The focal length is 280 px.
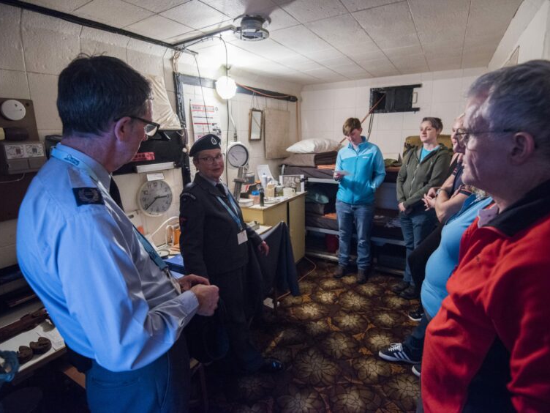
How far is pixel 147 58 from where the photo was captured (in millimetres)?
2376

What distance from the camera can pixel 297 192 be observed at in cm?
372

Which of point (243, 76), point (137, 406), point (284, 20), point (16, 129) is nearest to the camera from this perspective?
point (137, 406)

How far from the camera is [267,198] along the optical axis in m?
3.37

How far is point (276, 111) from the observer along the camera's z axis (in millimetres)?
4137

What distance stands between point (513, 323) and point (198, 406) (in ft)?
5.88

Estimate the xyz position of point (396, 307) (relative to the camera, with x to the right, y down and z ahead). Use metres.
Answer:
(1.16, 0.97, 2.66)

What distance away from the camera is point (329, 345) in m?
2.21

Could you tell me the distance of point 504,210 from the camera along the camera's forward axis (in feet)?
2.33

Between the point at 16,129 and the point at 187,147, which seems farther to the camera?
the point at 187,147

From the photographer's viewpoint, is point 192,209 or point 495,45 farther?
point 495,45

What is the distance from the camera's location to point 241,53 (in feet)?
9.03

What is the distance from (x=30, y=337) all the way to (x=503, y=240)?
2.03 metres

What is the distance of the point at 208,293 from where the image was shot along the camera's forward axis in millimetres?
1018

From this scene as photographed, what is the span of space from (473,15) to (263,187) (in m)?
2.51

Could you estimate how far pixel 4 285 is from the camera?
5.46ft

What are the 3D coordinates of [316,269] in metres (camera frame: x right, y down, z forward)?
(0.52, 0.79, 3.51)

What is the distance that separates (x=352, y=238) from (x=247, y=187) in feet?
4.94

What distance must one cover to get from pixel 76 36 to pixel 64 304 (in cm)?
195

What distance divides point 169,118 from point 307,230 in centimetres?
235

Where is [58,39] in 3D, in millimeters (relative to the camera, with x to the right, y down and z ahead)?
(-1411, -1086, 1830)

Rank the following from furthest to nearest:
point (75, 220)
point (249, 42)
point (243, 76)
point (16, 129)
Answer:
point (243, 76)
point (249, 42)
point (16, 129)
point (75, 220)

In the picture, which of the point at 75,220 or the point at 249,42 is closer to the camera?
the point at 75,220
